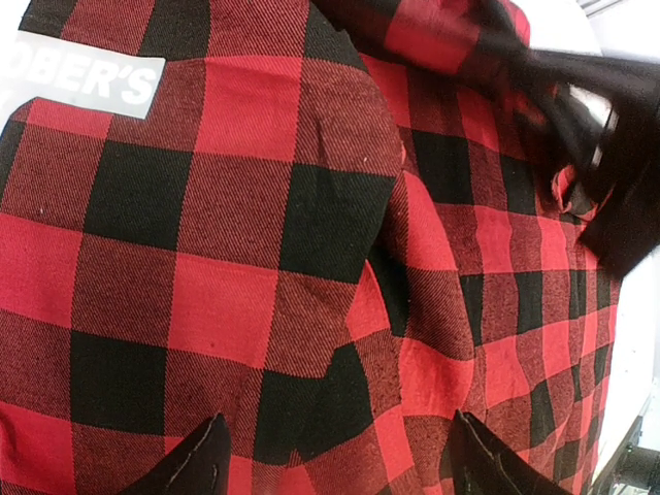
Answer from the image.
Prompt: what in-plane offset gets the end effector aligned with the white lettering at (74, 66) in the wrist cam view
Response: Translate 11.1 cm left and 11.6 cm up.

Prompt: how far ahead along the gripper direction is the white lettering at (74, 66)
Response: 6.3 cm.

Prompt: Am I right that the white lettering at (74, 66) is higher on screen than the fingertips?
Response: Yes.

